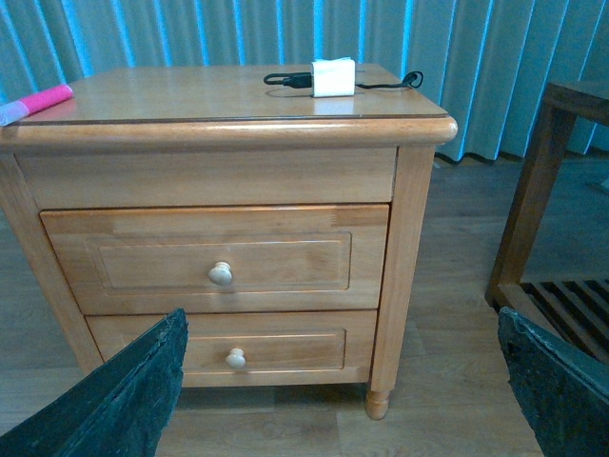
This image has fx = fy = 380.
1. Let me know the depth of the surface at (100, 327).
About 48.6 centimeters.
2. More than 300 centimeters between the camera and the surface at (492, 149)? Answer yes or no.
No.
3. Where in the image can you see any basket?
Not found.
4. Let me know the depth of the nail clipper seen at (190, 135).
Nail clipper not visible.
